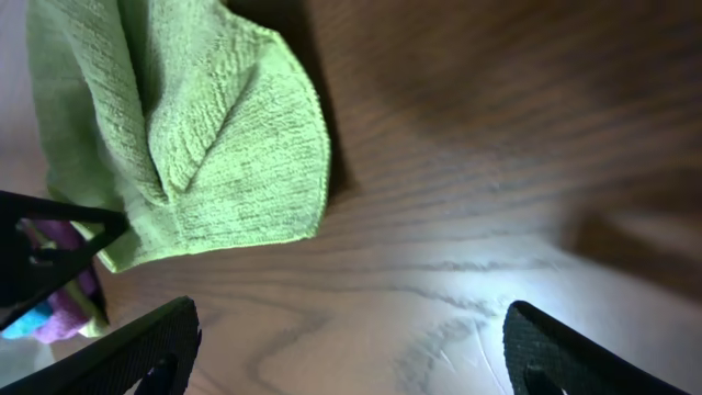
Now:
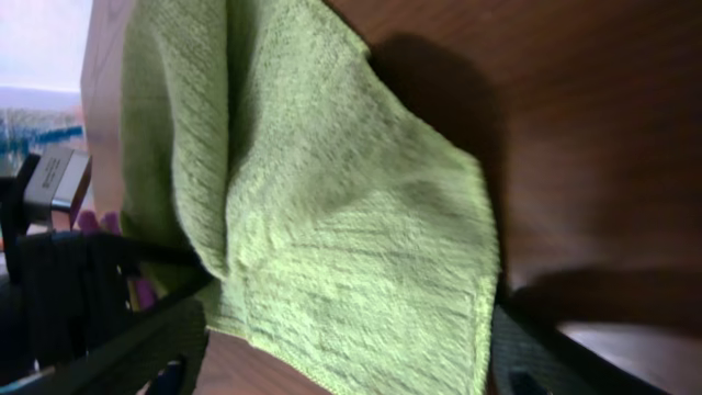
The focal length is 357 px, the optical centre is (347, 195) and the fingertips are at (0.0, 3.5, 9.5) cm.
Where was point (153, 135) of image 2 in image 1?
[68, 112]
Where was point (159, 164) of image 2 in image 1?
[78, 136]
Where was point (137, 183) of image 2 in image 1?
[59, 155]
